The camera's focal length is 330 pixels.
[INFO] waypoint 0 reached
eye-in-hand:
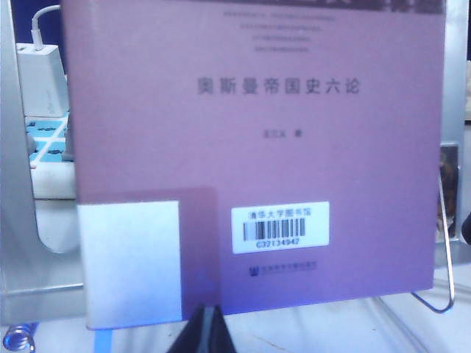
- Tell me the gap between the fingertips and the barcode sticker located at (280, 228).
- 5.1 centimeters.
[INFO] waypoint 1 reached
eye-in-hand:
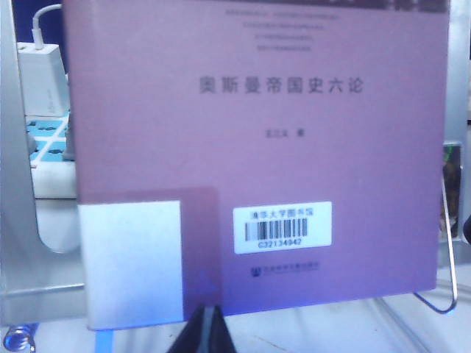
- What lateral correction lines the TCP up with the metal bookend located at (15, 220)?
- 10.0 centimeters left.
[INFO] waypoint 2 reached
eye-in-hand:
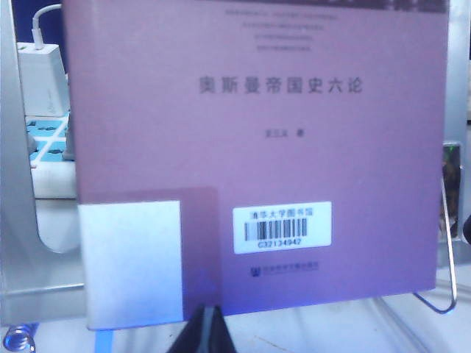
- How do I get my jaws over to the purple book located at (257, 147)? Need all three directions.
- 1.5 centimeters right, 2.8 centimeters up, 5.2 centimeters forward.
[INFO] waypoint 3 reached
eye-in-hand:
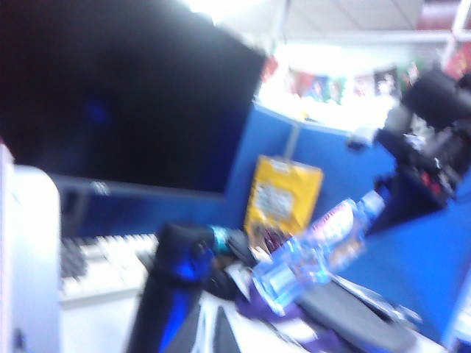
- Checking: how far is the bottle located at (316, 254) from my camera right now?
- 38.9 centimeters.
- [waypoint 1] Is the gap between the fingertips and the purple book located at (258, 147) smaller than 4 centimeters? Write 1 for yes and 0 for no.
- 0
